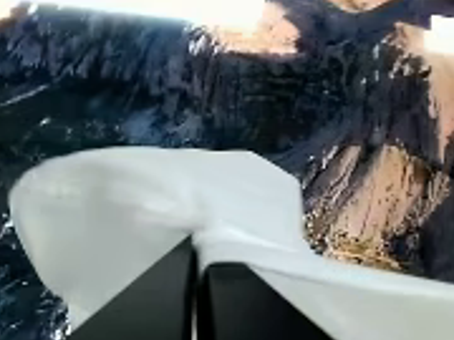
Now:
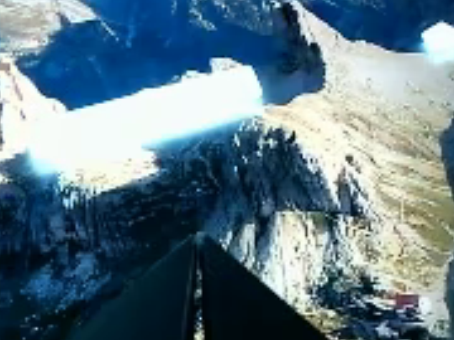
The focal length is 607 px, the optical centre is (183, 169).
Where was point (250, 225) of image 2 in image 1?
[356, 147]
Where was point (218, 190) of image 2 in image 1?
[344, 100]
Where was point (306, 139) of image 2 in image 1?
[438, 80]
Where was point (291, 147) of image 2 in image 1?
[422, 82]
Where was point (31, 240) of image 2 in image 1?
[143, 74]
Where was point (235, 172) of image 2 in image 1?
[362, 85]
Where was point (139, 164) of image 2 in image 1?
[280, 38]
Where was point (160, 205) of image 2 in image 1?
[283, 91]
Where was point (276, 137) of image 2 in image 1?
[413, 64]
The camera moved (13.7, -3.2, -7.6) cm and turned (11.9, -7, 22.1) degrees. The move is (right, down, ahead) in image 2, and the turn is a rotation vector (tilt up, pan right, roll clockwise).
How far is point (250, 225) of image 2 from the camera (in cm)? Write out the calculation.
In image 1: (356, 147)
Lens distortion: small
With the camera's turn undone = (356, 147) rotated by (-11.9, 7, -22.1) degrees = (441, 191)
Shift in x = 441 - 250 = 191 px
Pixels from centre = 441 - 183 = 258 px
Depth = (focal length * move right - pixels from centre * move ahead) / shift = (607 * 13.7 - 258 * (-7.6)) / 191 = (8315.9 - (-1960.8)) / 191 = 10276.7 / 191 = 53.8 cm
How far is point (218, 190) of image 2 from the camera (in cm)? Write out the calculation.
In image 1: (344, 100)
Lens distortion: small
With the camera's turn undone = (344, 100) rotated by (-11.9, 7, -22.1) degrees = (407, 152)
Shift in x = 407 - 218 = 189 px
Pixels from centre = 407 - 183 = 224 px
Depth = (focal length * move right - pixels from centre * move ahead) / shift = (607 * 13.7 - 224 * (-7.6)) / 189 = (8315.9 - (-1702.4)) / 189 = 10018.3 / 189 = 53.0 cm
